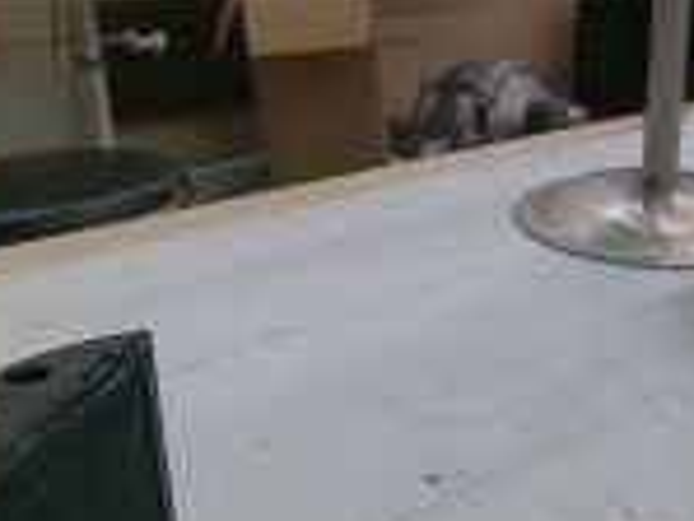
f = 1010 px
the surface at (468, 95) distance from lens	2588 mm
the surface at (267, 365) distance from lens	380 mm
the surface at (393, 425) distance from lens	334 mm
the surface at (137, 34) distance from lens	2454 mm
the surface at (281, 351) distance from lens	391 mm
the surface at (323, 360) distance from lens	380 mm
